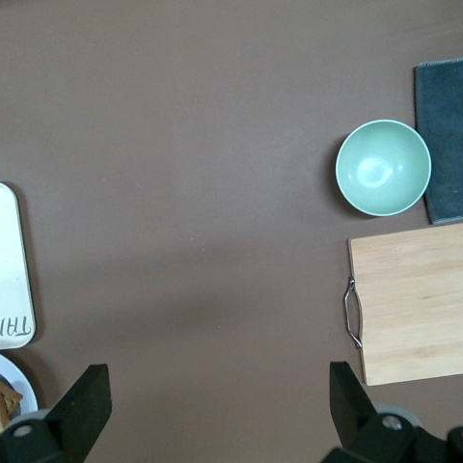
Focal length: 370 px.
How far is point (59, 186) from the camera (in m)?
0.581
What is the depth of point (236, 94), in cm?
56.5
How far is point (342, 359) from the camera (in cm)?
59.7
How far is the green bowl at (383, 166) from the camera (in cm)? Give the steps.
Physical span ≈ 13.5 cm
Edges: (383, 120), (383, 215)
Span in the image = 215 - 120 = 95 px
Depth = focal length · physical span / span in the image = 370 · 13.5 / 95 = 52.6 cm
